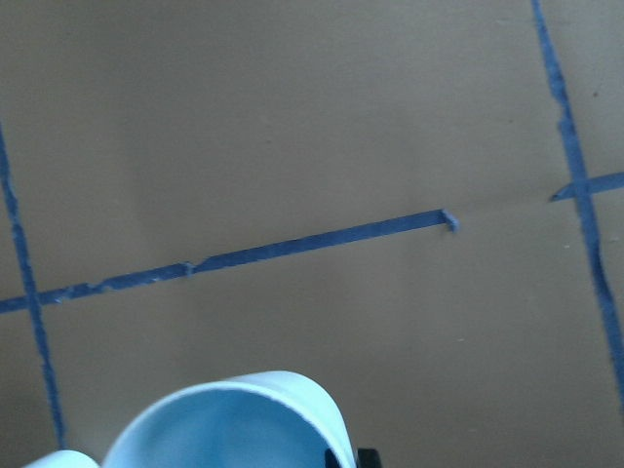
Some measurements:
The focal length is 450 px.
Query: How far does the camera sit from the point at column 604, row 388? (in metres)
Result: Around 0.29m.
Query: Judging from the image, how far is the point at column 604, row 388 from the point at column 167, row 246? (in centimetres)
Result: About 31cm.
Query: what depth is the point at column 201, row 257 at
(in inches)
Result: Close to 13in.
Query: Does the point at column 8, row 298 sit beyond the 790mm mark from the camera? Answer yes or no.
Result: no
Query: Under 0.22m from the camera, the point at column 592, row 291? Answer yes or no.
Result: no
